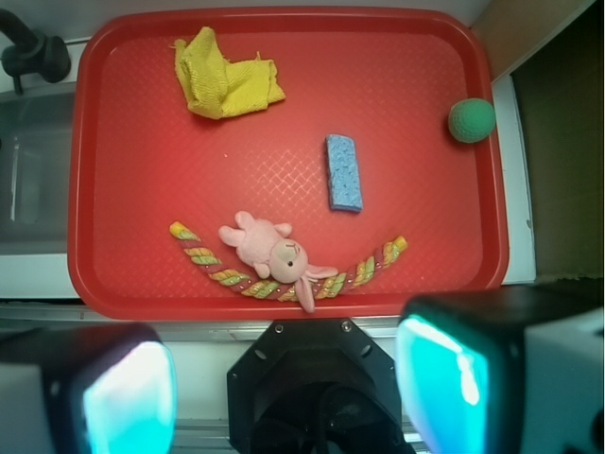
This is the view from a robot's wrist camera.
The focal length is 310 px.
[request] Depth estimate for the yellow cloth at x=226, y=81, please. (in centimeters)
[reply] 25.6 cm.
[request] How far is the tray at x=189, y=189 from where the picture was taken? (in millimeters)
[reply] 266 mm.
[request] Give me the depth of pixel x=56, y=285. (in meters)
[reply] 0.261 m.
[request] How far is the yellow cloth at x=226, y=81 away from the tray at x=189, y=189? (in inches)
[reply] 3.8 in.
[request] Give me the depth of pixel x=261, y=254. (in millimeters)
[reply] 242 mm.
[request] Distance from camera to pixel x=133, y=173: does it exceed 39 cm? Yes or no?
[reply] No.
